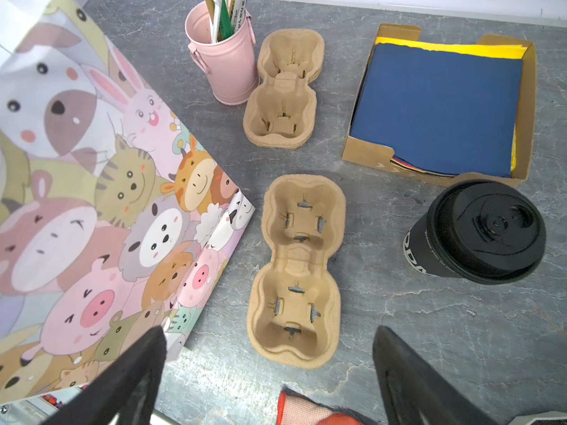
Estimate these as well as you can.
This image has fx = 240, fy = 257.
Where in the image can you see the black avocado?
I can't find the black avocado in this picture.
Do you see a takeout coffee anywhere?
yes
